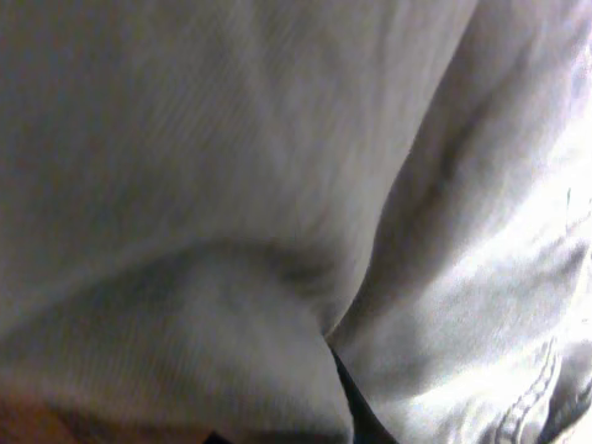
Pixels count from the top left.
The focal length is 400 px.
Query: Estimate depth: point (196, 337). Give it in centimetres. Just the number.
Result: 8.2
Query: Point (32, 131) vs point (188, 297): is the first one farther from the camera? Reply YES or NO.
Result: NO
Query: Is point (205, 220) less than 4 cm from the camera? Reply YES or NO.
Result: NO
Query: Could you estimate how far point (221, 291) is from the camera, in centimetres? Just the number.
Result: 8.7
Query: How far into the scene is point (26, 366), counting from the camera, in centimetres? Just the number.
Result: 7.3
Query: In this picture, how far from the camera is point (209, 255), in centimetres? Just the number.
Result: 8.6
